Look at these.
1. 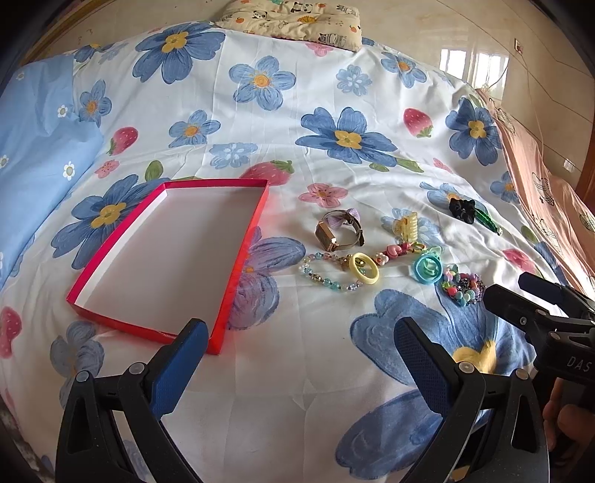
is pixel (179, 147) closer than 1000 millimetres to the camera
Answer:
Yes.
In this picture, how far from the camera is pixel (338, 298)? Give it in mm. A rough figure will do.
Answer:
217 millimetres.
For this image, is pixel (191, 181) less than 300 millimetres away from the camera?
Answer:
No.
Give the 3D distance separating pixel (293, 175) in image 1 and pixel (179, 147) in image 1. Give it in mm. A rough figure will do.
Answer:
311 millimetres.
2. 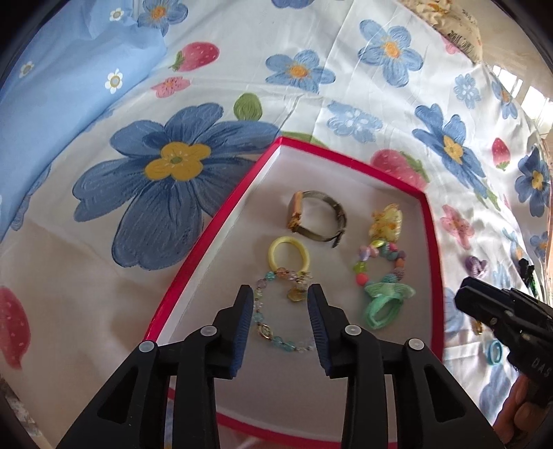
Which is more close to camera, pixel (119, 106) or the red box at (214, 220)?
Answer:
The red box at (214, 220).
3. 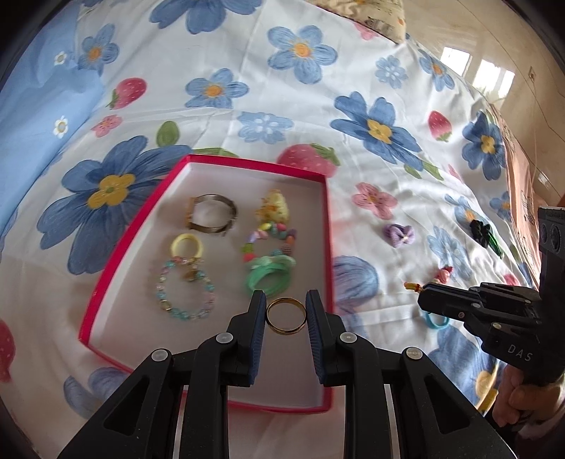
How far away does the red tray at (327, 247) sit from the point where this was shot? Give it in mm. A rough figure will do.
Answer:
223 millimetres.
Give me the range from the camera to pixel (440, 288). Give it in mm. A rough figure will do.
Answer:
139 millimetres.
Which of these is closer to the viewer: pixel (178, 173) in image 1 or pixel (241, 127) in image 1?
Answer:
Pixel (178, 173) in image 1.
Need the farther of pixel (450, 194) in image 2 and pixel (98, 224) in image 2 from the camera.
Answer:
Pixel (450, 194) in image 2.
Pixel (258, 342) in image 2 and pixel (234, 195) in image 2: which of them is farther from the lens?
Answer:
Pixel (234, 195) in image 2.
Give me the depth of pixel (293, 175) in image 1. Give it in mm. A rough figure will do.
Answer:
424 millimetres.
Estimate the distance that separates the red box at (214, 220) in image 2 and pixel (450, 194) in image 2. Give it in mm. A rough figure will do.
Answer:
382 millimetres.
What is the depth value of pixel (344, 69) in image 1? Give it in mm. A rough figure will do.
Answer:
512 millimetres.
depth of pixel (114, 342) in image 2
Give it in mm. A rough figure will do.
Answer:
108 millimetres.
